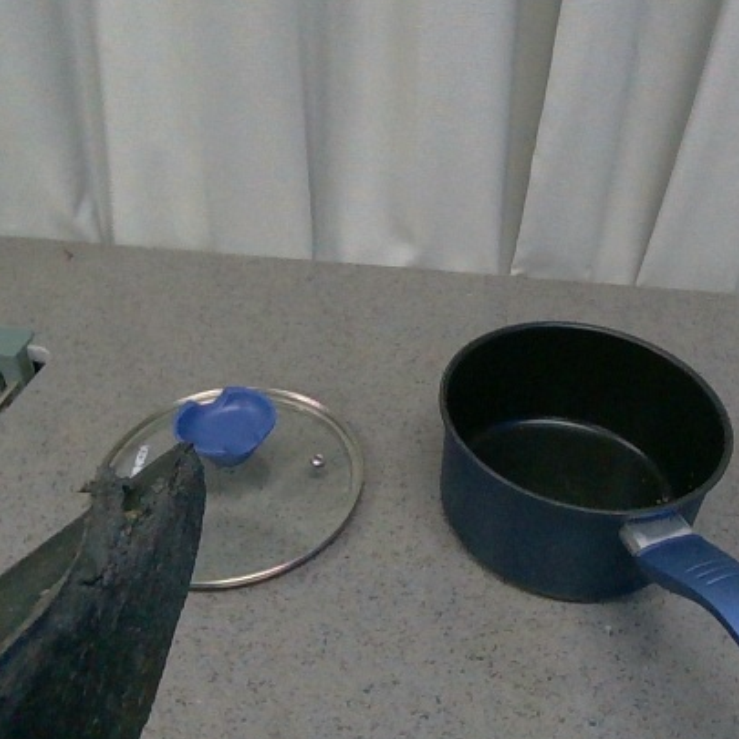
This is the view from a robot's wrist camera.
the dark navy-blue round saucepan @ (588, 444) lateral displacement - Right by 10 centimeters.
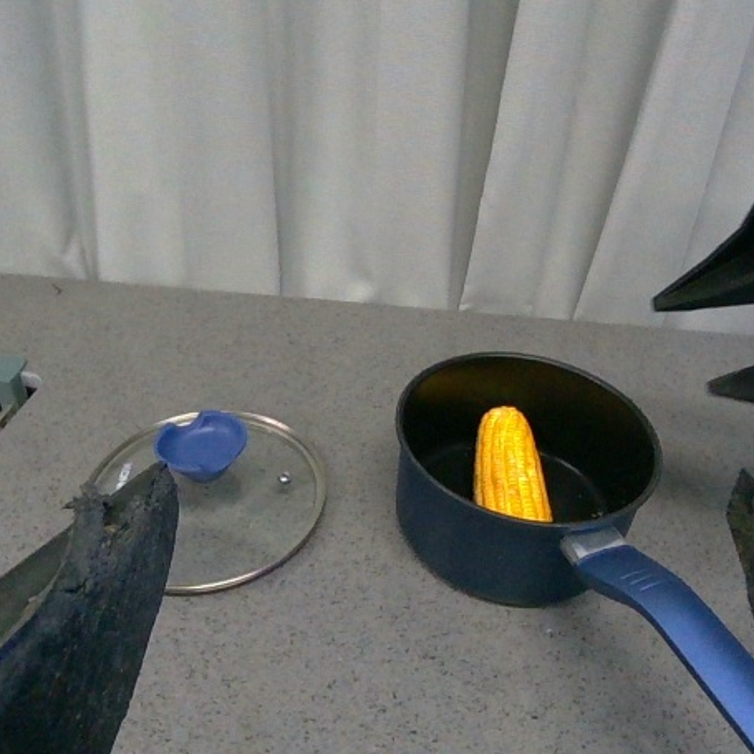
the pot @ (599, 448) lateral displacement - Right by 14 centimeters.
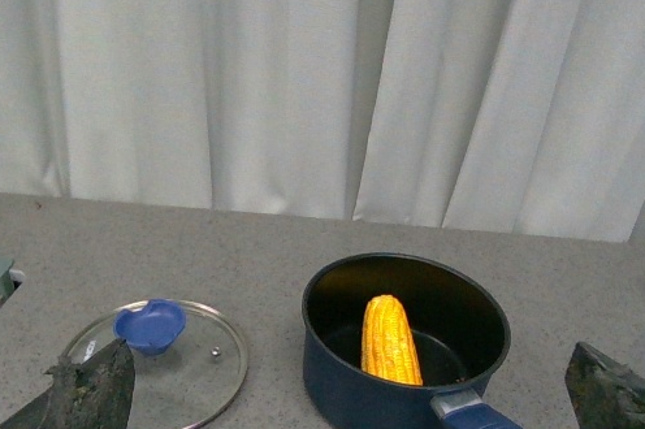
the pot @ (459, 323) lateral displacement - Right by 14 centimeters.
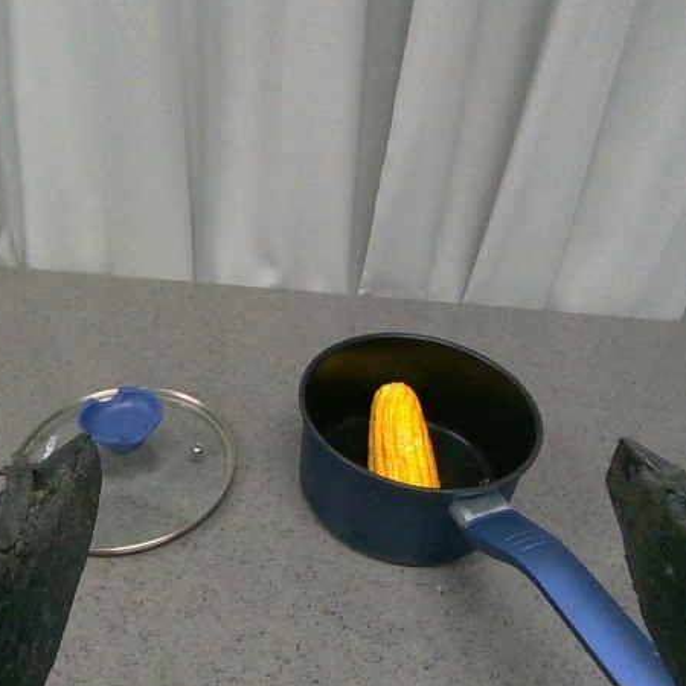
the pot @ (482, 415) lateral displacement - Right by 14 centimeters.
